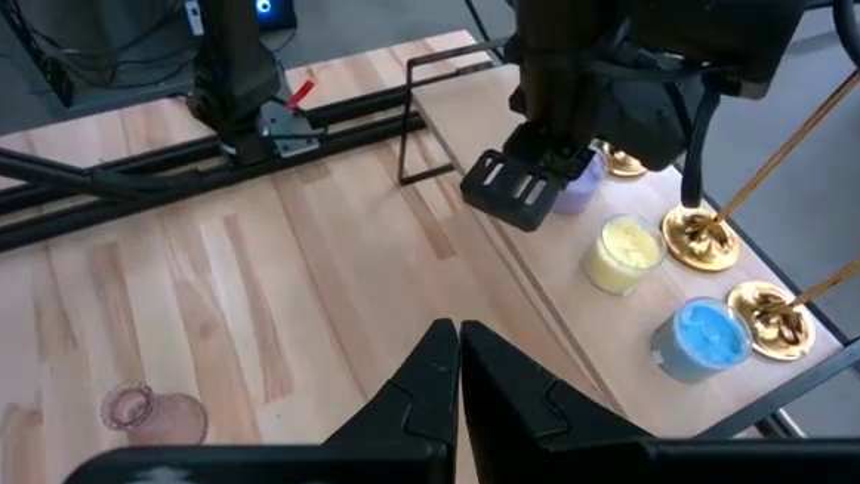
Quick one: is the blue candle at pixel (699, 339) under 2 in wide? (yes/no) no
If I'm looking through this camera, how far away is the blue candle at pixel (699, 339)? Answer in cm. 33 cm
